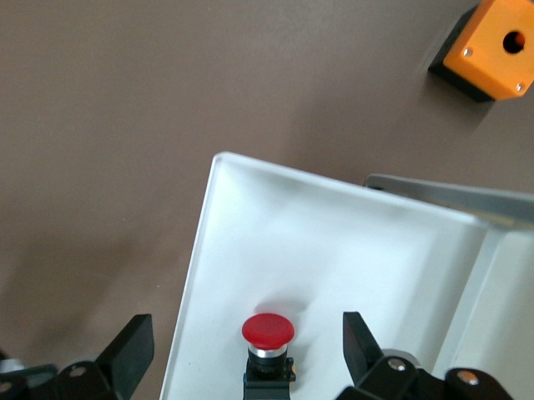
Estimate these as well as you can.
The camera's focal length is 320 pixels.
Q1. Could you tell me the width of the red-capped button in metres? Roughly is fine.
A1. 0.04 m.

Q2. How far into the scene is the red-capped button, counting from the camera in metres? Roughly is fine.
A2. 0.23 m.

